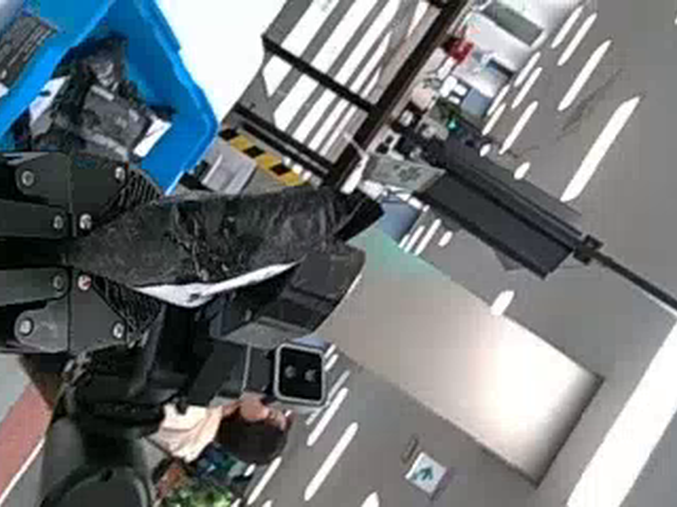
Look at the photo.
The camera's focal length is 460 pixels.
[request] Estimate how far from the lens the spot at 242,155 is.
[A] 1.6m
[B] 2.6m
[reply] B
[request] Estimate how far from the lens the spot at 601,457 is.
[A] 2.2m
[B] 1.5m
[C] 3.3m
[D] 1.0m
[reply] A
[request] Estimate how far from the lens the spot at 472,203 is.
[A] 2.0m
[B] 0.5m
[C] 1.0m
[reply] A
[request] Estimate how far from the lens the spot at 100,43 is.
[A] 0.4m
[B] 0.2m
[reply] A
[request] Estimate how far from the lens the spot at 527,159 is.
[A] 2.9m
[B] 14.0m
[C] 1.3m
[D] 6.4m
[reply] D
